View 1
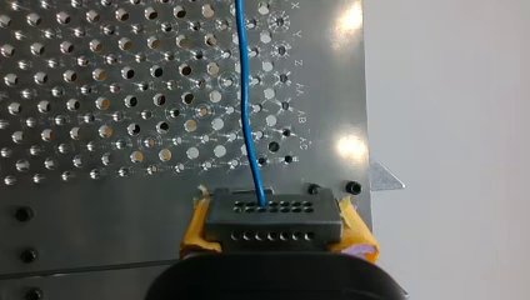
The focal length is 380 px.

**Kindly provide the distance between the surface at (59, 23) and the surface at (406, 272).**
33.6 centimeters.

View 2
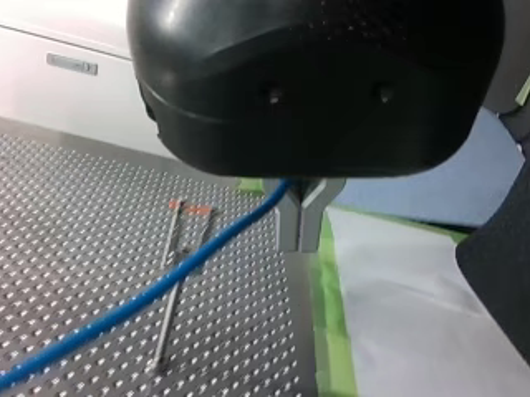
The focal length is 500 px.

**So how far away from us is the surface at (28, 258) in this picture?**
52.5 centimeters.

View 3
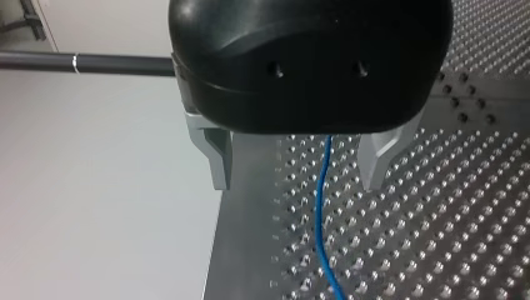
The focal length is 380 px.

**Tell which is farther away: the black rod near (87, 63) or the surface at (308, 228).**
The black rod near (87, 63).

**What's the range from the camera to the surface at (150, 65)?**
56.6 centimeters.

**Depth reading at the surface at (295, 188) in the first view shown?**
28.4 centimeters.

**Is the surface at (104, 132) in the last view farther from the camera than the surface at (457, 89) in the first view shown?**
Yep.

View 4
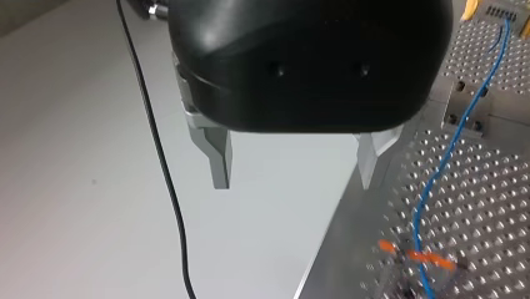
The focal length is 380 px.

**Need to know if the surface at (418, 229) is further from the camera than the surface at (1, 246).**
Nope.

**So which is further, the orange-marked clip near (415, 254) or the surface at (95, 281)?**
The surface at (95, 281).

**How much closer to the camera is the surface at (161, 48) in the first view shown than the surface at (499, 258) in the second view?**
53.2 centimeters.

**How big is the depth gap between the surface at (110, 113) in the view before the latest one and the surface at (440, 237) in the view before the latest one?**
16.8 centimeters.

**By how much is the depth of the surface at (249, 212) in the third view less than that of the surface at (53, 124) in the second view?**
93.7 centimeters.

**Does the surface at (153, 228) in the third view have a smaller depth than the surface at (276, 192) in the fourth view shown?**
Yep.

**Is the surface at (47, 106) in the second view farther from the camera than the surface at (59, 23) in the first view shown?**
Yep.

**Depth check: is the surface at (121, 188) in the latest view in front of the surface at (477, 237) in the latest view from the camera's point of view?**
Nope.

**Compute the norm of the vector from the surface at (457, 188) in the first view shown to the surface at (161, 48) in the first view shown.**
26.2 centimeters.

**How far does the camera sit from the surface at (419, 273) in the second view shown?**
75.3 centimeters.

